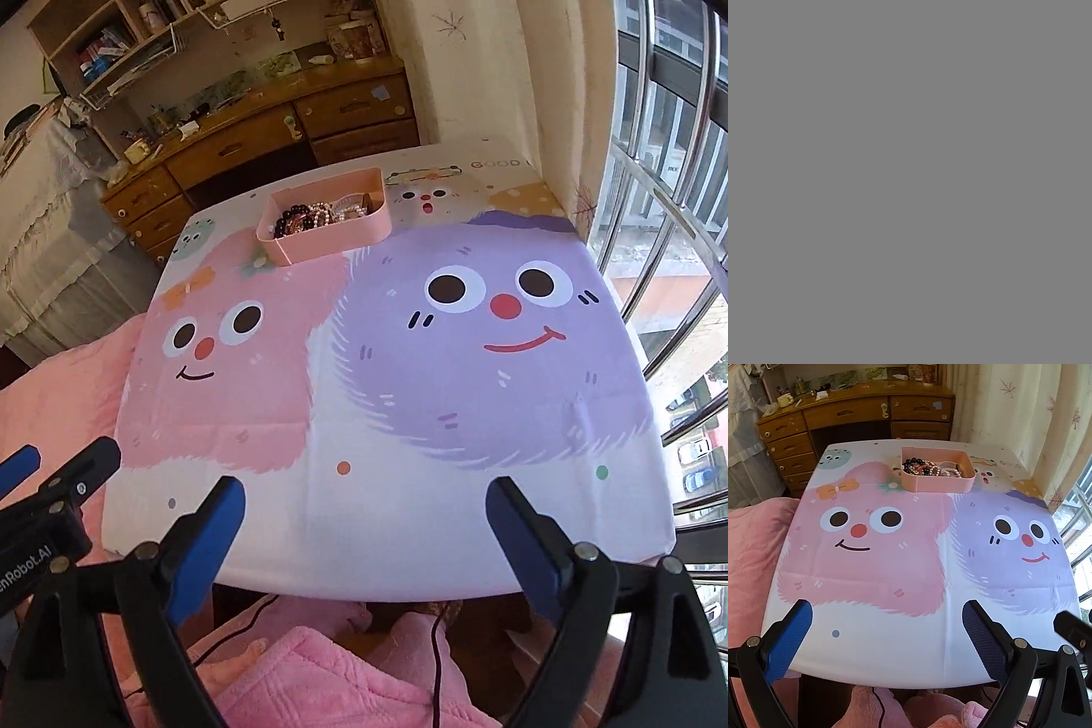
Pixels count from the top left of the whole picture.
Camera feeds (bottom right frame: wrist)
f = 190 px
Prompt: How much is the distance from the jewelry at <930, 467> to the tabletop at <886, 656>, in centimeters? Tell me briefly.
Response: ~41.1cm

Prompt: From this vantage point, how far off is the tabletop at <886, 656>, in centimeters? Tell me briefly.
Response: Maybe 25.5cm.

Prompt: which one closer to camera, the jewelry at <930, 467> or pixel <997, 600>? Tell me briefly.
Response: Looks like pixel <997, 600>.

